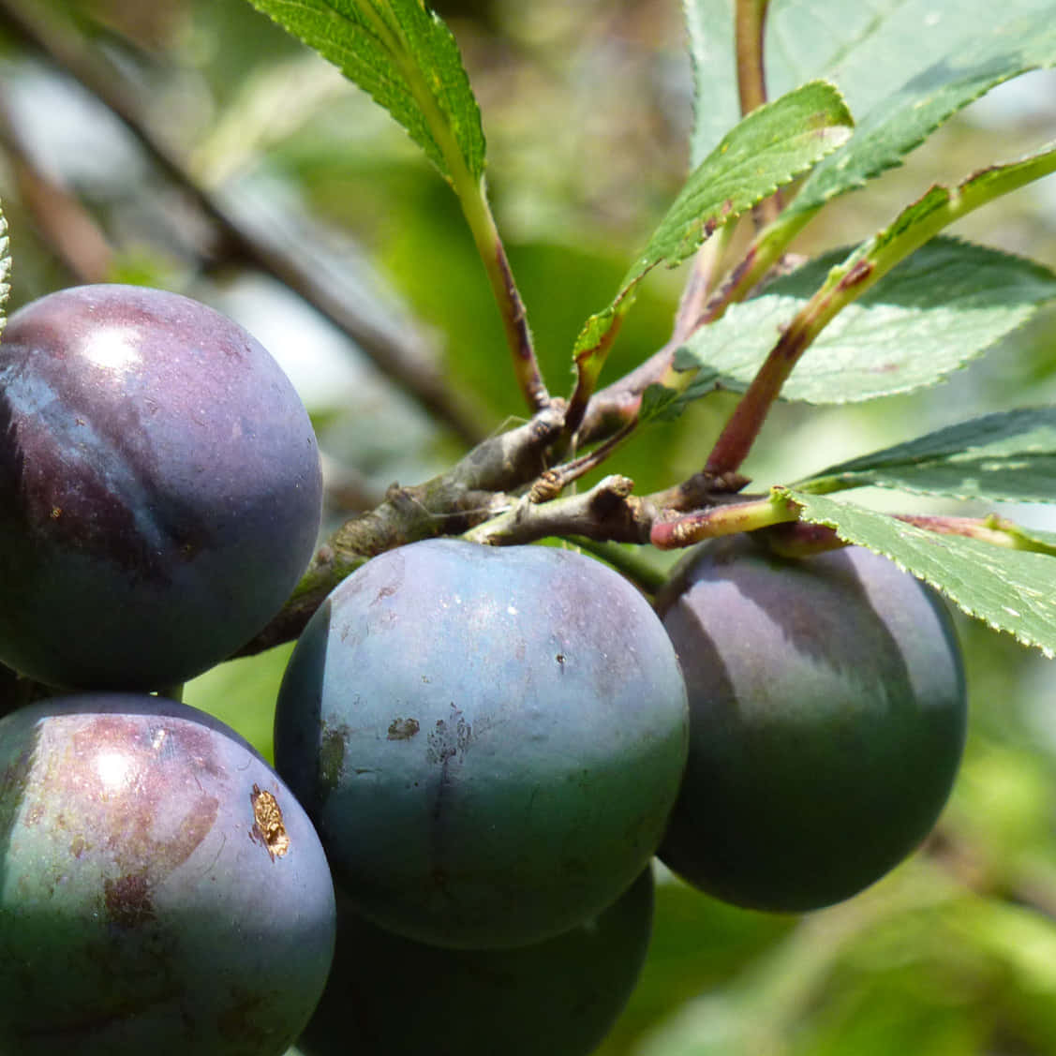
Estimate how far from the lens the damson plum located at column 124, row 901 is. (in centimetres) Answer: Roughly 13.5 cm
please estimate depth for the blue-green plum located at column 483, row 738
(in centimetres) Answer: Roughly 14.5 cm
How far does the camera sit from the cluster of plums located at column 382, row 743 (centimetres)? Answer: Roughly 14.6 cm
